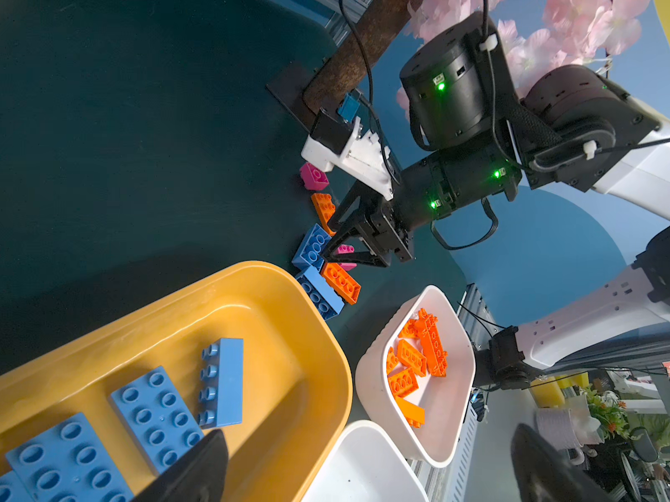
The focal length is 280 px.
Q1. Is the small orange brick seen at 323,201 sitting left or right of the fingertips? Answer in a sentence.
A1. The side of the gripper that the small orange brick seen at 323,201 is on is the left.

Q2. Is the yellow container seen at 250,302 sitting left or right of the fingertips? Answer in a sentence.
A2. The side of the gripper that the yellow container seen at 250,302 is on is the left.

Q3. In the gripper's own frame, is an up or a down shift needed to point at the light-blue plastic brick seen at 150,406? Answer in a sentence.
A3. For pointing at the light-blue plastic brick seen at 150,406, the required vertical shift in the tool frame is down.

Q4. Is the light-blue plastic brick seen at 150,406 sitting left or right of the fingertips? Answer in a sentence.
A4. The side of the gripper that the light-blue plastic brick seen at 150,406 is on is the left.

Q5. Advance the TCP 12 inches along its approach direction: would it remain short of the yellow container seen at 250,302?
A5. nope

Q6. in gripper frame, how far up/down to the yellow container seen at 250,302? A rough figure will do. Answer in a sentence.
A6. The TCP, moving up or down in the end effector's frame to center on the yellow container seen at 250,302, needs to go 6 centimeters down.

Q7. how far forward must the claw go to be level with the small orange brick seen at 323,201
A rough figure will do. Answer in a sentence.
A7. Ignoring sideways offset, the small orange brick seen at 323,201 is ahead of the fingertips along the tool axis by 37 centimeters.

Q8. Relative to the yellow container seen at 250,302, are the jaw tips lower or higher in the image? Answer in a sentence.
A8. In the image, the jaw tips appear lower than the yellow container seen at 250,302.

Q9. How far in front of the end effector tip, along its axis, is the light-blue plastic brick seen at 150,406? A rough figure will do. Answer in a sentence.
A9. Ignoring sideways offset, the light-blue plastic brick seen at 150,406 is ahead of the fingertips along the tool axis by 8 centimeters.

